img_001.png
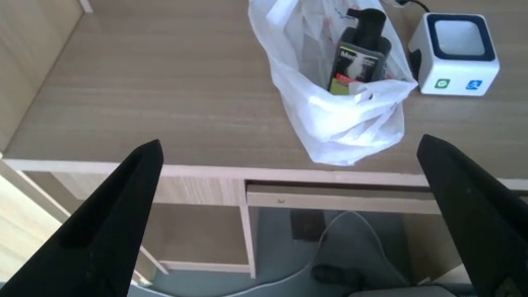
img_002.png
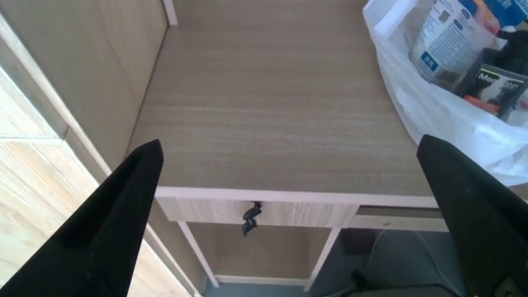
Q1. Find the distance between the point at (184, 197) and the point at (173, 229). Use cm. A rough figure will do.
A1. 26 cm

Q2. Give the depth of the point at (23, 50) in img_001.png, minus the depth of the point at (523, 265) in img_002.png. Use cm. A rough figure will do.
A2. 38 cm

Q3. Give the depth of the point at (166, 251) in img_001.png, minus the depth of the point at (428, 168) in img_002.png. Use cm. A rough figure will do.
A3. 80 cm

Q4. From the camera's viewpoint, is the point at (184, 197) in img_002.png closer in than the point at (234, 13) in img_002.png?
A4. yes

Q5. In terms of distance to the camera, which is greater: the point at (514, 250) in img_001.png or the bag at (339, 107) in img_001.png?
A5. the bag at (339, 107) in img_001.png

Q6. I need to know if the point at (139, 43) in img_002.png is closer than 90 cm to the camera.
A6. yes

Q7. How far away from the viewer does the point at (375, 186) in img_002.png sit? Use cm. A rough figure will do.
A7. 40 cm

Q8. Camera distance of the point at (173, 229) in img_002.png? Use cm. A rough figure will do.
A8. 64 cm

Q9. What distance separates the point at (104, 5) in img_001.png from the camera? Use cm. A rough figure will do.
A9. 62 cm

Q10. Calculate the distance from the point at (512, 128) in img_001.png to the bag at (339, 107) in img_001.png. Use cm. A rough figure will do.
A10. 30 cm

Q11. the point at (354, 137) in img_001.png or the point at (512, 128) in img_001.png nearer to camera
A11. the point at (354, 137) in img_001.png

